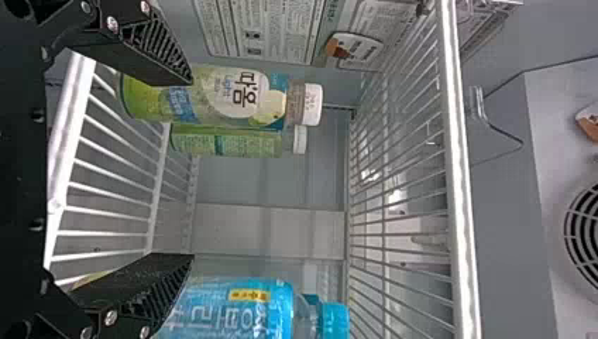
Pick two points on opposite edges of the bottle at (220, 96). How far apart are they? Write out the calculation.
Physical size ≈ 17.5 cm
Opposite edges: (118, 87), (320, 106)
Size in the image = √((320 - 118)² + (106 - 87)²) = 203 px
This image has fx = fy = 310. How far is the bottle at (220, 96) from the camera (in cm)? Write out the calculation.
Depth = focal length × physical size / size in the image = 310 × 17.5 / 203 = 26.7 cm
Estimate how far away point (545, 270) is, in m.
0.37
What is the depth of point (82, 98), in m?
0.22
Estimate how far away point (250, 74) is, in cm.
27.5
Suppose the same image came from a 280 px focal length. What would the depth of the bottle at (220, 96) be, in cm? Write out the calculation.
Depth = focal length × physical size / size in the image = 280 × 17.5 / 203 = 24.1 cm
